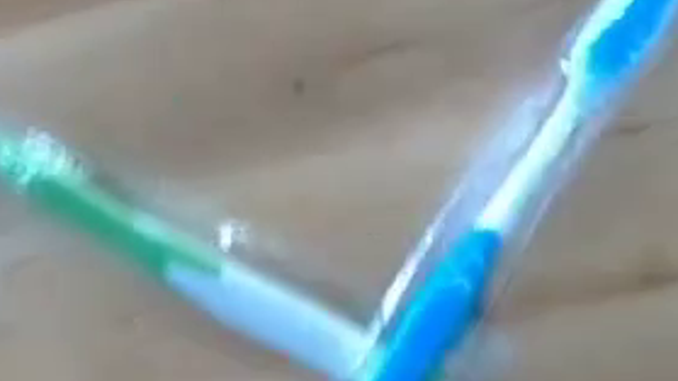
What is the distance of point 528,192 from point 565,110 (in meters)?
0.018

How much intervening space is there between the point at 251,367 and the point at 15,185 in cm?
6.8

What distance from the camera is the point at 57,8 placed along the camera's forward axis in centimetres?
17.1

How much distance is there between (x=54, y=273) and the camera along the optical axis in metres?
0.175

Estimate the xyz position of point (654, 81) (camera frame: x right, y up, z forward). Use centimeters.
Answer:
(6.3, 2.2, 16.9)

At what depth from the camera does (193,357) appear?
176mm

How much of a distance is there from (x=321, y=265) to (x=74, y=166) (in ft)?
0.196

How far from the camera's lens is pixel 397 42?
170 millimetres

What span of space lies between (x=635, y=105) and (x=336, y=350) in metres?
0.081

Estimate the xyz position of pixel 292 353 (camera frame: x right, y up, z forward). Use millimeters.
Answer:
(-11, -37, 176)

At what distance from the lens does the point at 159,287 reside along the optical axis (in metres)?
0.175

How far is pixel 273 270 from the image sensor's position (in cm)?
17.5

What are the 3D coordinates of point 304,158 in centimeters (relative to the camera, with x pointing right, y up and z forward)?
(-0.8, 0.7, 17.1)

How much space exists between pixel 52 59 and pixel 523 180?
0.345 ft

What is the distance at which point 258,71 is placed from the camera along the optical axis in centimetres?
17.1

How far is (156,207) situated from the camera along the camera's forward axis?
174mm

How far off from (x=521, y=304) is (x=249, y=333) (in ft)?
0.199

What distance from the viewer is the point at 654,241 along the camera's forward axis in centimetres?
17.3
